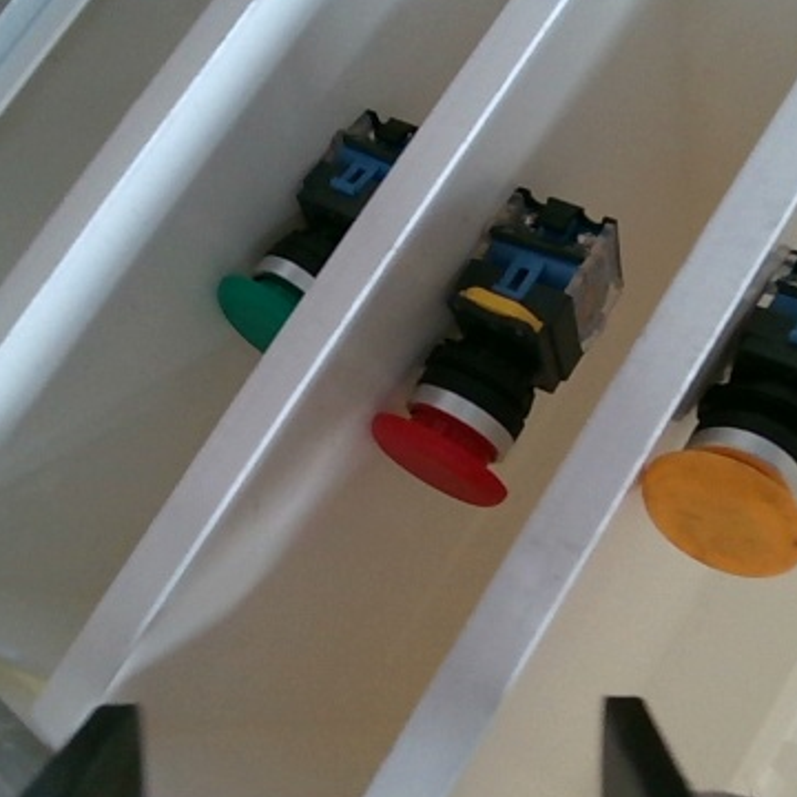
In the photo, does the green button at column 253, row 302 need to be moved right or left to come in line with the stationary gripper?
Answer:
Right.
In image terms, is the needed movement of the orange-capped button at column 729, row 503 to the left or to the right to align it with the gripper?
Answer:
Left.
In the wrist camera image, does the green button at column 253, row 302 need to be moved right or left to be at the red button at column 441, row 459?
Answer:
Right.
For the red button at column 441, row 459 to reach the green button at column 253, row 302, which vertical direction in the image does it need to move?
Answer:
Up.
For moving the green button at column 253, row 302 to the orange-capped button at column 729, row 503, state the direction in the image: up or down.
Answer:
Down.
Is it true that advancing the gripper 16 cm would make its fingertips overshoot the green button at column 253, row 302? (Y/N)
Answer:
Y.
